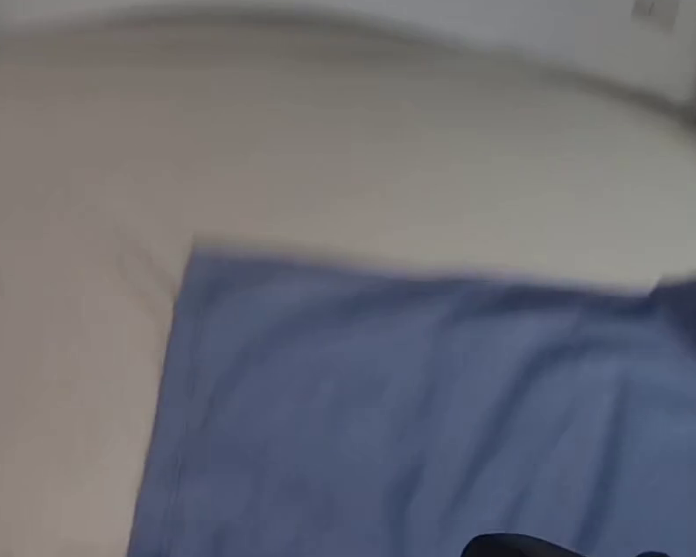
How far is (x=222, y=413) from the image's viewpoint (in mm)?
260

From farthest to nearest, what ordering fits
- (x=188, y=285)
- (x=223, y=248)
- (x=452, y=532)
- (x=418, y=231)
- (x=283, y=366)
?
(x=418, y=231), (x=223, y=248), (x=188, y=285), (x=283, y=366), (x=452, y=532)

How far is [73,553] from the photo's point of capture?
18.0 cm

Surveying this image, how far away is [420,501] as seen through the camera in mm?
245

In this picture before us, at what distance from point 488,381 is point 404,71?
27.74 inches

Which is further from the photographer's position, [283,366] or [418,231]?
[418,231]

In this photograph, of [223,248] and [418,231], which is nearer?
[223,248]

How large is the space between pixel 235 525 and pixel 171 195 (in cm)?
30.6

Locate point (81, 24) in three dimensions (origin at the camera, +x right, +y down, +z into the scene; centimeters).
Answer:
(-59.5, -63.3, 98.1)

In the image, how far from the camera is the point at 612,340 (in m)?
0.378

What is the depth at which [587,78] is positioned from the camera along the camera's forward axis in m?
1.256

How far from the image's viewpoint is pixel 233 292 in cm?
33.6

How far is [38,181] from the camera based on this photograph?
41.1 cm

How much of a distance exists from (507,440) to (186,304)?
22.3 cm

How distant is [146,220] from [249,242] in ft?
0.297

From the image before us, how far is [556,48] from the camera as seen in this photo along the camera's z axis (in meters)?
1.206

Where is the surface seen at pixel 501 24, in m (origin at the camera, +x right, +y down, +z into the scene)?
(0.425, -0.623, 1.151)

